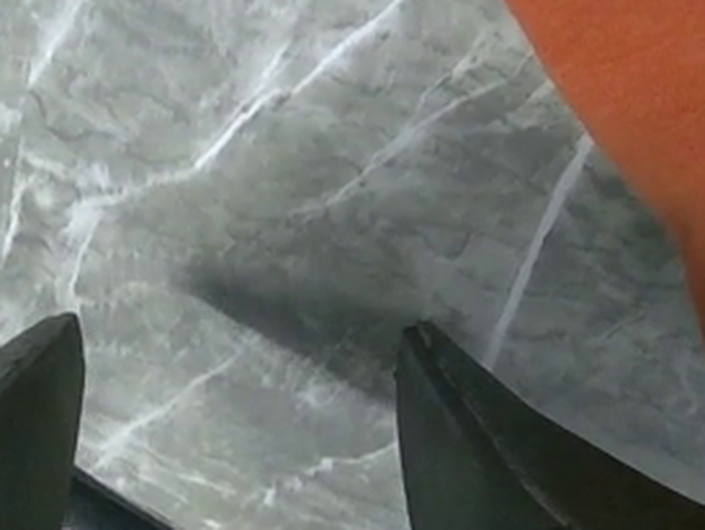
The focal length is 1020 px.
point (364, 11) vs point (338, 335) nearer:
point (364, 11)
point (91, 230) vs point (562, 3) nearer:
point (562, 3)
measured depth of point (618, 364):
14.1 centimetres
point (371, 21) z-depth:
12.7 centimetres
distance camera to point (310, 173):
14.3 centimetres
